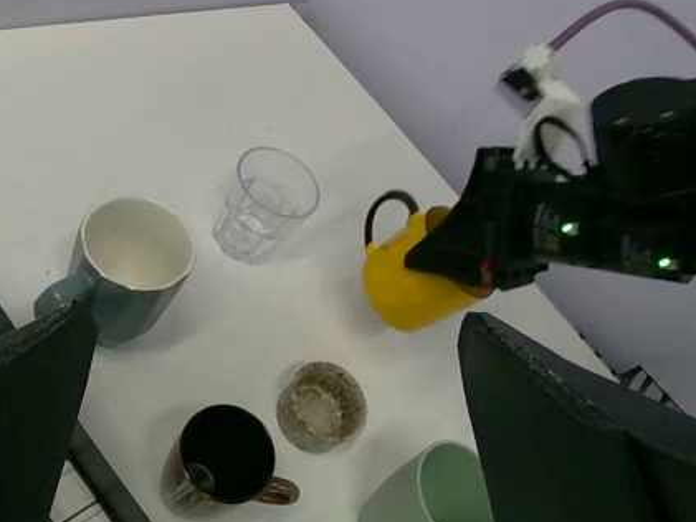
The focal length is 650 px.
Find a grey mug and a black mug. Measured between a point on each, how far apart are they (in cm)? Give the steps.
Grey mug: pixel (131, 258), depth ≈ 49.9 cm
Black mug: pixel (220, 465), depth ≈ 47.5 cm
Gap across the image ≈ 16.7 cm
Depth gap = 49.9 - 47.5 = 2.4 cm
Total distance = √(gap across the image² + depth gap²) = √(16.7² + 2.4²) = 16.9 cm
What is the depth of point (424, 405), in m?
0.638
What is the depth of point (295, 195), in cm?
64.0
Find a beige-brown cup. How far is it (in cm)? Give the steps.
Position in the image: (323, 410)
Edge pixels: (290, 441), (352, 379)
Size in the image = √((352 - 290)² + (441 - 379)²) = 88 px
Actual size ≈ 7.7 cm
Distance from the camera = focal length × actual size / size in the image = 650 × 7.7 / 88 = 56.9 cm
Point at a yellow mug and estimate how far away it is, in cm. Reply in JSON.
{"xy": [410, 299], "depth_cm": 53.9}
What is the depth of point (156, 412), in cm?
51.0
